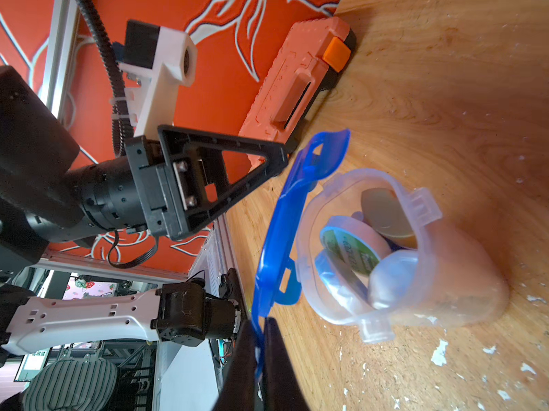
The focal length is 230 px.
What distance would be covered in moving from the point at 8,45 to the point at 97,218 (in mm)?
462

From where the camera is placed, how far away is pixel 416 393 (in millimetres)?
203

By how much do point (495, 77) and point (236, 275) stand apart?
470 millimetres

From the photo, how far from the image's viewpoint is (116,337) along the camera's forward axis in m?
0.337

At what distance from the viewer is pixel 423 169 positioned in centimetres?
24.9

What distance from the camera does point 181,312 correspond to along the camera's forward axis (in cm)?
35.5

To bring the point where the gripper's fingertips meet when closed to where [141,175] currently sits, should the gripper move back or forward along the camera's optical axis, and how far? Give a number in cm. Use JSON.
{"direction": "forward", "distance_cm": 4.8}

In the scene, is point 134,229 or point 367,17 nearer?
point 134,229

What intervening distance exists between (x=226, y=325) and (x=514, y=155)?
42.4 cm

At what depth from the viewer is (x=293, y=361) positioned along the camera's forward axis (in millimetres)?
315

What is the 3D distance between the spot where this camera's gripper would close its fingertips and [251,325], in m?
0.010

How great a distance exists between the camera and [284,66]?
0.463m

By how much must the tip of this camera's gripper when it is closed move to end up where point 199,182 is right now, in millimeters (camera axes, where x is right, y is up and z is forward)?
(-44, 63, 51)

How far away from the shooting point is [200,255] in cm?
72.0

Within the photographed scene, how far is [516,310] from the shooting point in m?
0.173

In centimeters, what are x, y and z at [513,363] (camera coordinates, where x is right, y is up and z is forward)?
(15.9, -9.9, 16.7)

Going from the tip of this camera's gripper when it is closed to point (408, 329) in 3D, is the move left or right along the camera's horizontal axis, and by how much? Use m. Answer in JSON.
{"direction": "right", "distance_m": 0.127}

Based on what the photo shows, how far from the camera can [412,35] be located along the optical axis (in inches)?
12.05

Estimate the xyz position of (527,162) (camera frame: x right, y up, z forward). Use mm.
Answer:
(193, 31, 189)

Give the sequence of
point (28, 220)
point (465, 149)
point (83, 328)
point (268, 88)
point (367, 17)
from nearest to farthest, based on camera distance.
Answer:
1. point (28, 220)
2. point (465, 149)
3. point (83, 328)
4. point (367, 17)
5. point (268, 88)

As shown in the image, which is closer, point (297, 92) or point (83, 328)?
point (83, 328)

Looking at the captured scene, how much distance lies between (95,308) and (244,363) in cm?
37.5

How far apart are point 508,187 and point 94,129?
0.646 metres

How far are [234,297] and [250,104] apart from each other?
415 mm

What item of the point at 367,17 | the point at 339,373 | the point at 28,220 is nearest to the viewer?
the point at 28,220

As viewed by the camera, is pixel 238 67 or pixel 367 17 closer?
pixel 367 17

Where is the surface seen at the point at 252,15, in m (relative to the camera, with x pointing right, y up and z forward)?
(-0.047, 0.367, 0.466)
